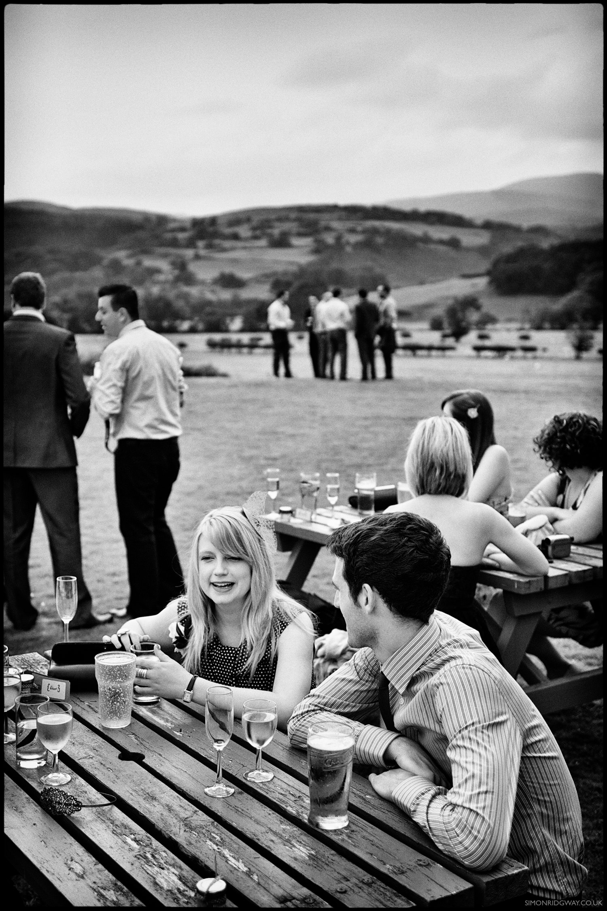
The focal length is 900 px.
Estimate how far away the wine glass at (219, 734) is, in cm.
171.1
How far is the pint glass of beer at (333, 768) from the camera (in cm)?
156.3
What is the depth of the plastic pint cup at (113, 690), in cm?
204.5
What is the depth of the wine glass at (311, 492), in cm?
423.4
